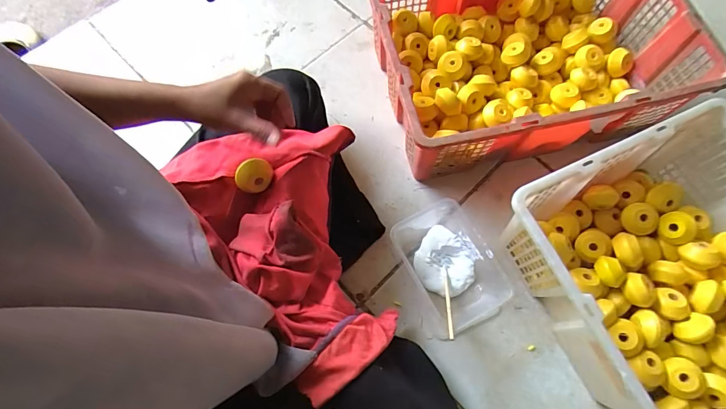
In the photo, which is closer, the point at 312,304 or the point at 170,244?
the point at 170,244

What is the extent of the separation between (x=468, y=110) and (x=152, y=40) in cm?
62.7

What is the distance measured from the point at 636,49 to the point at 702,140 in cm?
22.1

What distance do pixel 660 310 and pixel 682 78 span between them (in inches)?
14.71

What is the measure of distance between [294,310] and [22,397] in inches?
13.22

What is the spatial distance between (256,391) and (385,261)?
0.851ft

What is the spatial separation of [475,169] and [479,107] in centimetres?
10.3

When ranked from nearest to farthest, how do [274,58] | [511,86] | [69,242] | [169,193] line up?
[69,242], [169,193], [511,86], [274,58]

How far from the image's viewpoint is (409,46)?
686mm

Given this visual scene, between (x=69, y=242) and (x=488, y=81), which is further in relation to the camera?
(x=488, y=81)

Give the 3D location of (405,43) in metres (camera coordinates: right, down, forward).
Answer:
(0.076, -0.286, 0.680)

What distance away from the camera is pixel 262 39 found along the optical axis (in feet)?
2.49

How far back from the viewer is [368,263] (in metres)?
0.61

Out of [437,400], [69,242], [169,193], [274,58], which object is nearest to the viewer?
[69,242]

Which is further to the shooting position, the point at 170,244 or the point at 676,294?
the point at 676,294

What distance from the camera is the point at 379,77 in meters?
0.74

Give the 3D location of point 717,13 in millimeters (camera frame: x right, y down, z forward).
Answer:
(714, -385, 758)

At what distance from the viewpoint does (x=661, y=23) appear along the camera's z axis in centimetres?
64.1

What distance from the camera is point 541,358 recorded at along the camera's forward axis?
1.843ft

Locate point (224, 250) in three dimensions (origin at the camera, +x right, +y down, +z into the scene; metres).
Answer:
(-0.175, 0.058, 0.485)

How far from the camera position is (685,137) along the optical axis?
0.57 meters

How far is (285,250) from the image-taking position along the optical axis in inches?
18.97

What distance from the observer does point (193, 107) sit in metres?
0.42
